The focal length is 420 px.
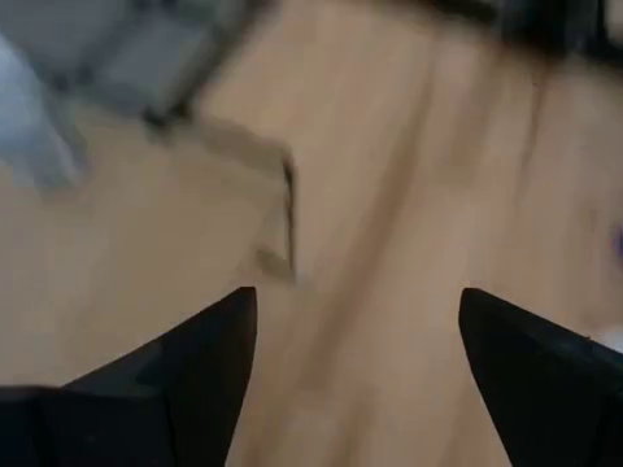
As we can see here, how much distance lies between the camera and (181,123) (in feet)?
0.921

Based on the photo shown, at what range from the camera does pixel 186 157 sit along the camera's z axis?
28.7cm

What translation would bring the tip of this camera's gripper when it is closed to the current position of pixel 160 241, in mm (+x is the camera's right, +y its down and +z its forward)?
(-106, -15, 150)

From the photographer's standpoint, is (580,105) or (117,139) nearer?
(117,139)

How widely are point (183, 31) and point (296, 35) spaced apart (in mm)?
166

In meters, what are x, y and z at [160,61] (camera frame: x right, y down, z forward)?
(-0.201, -0.229, 0.567)

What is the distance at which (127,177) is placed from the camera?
0.279 meters

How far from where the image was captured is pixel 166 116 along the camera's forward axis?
11.06 inches

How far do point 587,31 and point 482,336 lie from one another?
2.071ft

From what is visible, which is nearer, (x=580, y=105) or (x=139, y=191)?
(x=139, y=191)

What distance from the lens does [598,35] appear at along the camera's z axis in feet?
1.814

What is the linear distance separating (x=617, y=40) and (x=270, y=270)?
22.00 inches

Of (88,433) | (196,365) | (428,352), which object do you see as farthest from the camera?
(428,352)

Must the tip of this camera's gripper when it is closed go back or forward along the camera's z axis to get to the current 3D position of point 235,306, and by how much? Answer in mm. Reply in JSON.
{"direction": "back", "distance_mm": 17}

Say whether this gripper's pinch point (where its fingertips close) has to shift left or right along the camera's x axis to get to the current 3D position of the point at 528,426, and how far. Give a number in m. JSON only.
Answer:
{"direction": "right", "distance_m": 0.027}

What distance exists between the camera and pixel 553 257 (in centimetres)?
42.3

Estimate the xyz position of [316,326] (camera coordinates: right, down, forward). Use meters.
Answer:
(0.004, 0.085, 0.385)

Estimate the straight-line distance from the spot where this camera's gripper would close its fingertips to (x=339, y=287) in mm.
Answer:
295

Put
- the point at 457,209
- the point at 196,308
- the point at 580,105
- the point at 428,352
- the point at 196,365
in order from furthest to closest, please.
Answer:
the point at 580,105
the point at 457,209
the point at 428,352
the point at 196,308
the point at 196,365

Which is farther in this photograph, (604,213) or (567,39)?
(567,39)

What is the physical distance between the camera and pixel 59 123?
25.8 cm

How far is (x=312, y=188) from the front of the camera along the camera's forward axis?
1.477 feet

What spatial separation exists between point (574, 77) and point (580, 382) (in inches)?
24.28

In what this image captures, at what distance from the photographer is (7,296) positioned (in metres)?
0.243

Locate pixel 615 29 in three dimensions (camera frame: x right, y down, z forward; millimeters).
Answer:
(421, -283, 562)

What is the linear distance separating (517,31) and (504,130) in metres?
0.174
